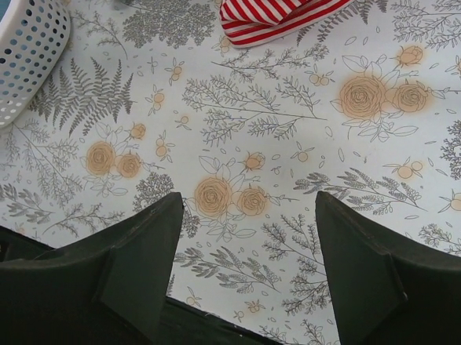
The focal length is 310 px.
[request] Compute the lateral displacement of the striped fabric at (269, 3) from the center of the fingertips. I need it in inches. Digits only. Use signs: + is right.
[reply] +0.7
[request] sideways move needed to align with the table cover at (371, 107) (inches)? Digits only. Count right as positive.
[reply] +4.3
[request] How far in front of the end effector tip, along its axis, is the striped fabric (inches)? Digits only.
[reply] 8.1
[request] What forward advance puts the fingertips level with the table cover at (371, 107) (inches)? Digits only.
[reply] 5.4
